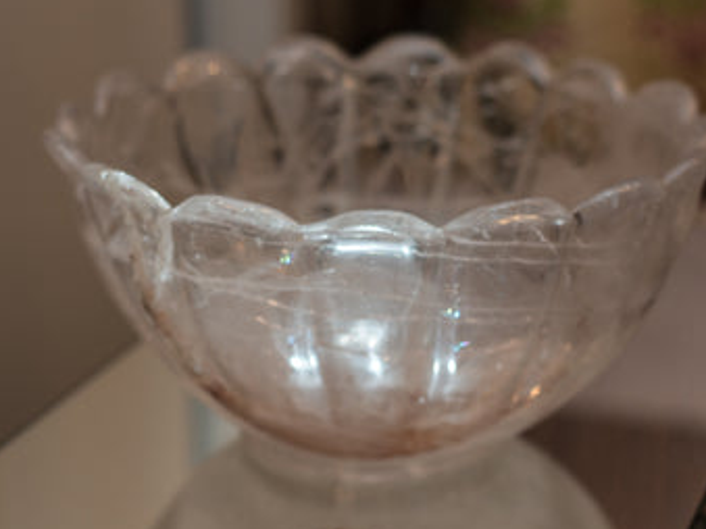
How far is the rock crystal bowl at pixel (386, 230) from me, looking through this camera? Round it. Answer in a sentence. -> The rock crystal bowl at pixel (386, 230) sits about 42 cm away.
